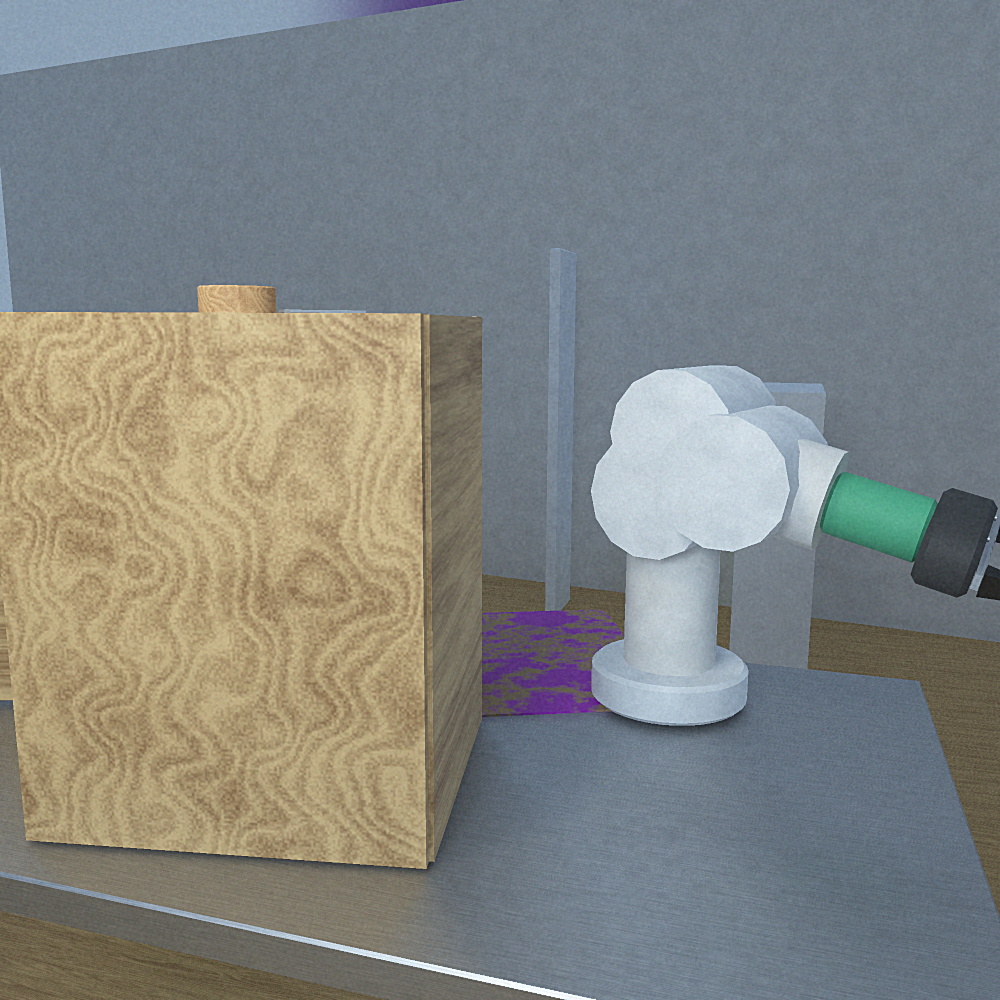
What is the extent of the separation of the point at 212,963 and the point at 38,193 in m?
4.83

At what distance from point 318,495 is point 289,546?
0.121 feet

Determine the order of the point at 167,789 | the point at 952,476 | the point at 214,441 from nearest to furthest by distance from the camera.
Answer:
the point at 214,441
the point at 167,789
the point at 952,476

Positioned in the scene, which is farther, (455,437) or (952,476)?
(952,476)

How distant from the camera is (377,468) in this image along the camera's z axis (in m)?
0.55

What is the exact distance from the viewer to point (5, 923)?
184.3 cm

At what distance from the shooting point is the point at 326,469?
0.56m

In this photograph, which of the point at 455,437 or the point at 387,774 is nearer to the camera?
the point at 387,774

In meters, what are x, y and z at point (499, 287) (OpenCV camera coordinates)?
(-0.002, -0.933, 4.156)

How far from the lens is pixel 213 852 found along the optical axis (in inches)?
24.13

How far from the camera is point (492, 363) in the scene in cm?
423.0

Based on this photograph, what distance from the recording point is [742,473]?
2.383ft

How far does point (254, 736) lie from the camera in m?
0.59

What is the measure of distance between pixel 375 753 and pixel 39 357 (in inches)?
12.34

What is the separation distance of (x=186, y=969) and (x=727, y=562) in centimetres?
272.9

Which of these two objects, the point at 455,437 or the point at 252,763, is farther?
the point at 455,437

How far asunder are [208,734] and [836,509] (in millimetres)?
483

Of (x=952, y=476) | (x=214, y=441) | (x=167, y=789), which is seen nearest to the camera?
(x=214, y=441)

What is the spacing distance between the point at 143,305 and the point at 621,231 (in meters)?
2.69

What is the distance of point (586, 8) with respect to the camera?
3.79 m

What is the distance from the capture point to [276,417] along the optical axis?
21.85 inches

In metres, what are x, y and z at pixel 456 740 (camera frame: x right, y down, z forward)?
(-0.031, 0.174, 0.684)

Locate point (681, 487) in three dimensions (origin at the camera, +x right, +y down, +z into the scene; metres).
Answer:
(0.145, -0.010, 0.756)
